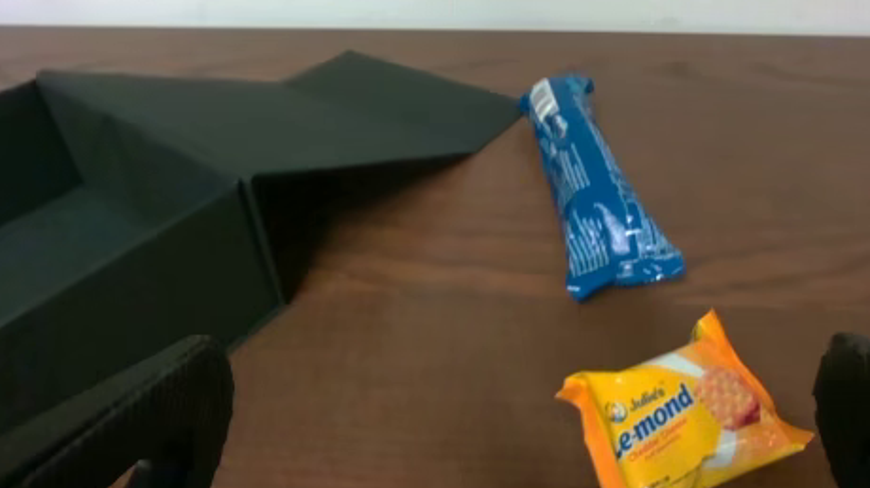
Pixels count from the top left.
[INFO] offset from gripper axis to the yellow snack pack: 63 mm to the right, 117 mm down.
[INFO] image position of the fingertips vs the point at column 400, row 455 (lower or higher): Higher.
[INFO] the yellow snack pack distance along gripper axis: 98 mm.
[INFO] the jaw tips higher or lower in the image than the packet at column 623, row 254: Lower.
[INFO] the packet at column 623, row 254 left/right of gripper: Right.
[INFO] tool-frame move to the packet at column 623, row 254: 52 mm to the right, 95 mm down, 181 mm forward.
